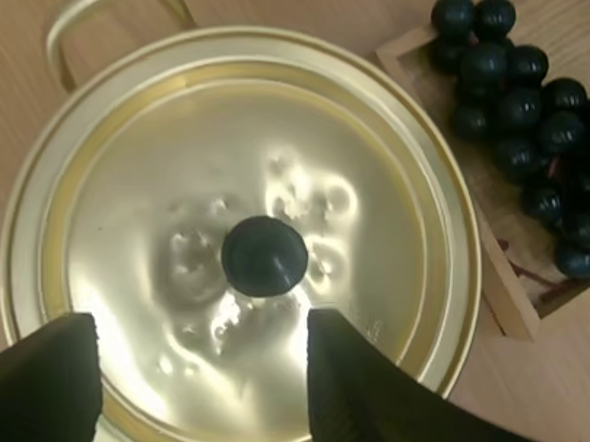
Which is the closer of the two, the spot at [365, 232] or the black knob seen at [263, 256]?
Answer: black knob seen at [263, 256]
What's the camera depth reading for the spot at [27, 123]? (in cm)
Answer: 25.7
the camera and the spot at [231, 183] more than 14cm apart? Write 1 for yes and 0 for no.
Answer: 1
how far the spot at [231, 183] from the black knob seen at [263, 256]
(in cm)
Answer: 3.9
